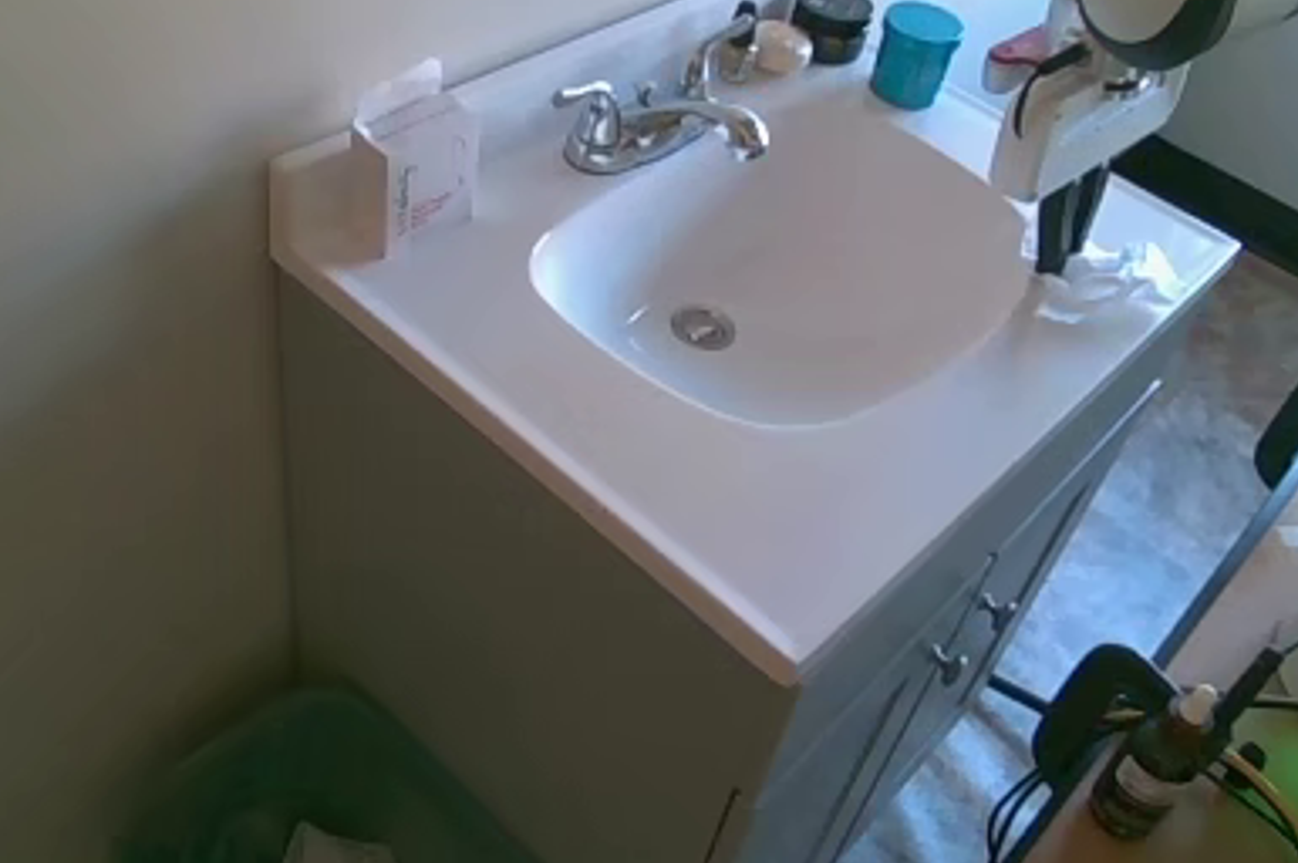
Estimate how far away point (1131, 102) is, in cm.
93.7
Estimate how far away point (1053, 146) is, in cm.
88.4
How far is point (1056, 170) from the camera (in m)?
0.902
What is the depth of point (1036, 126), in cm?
86.8
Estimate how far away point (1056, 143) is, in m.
0.885
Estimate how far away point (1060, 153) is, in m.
0.895
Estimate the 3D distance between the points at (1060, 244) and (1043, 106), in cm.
14.8
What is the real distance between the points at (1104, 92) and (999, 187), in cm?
9.4
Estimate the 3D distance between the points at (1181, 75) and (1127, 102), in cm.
6.6
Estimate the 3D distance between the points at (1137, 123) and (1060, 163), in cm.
10.1
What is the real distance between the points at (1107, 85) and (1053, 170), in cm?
6.7
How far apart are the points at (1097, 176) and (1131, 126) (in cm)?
4.2
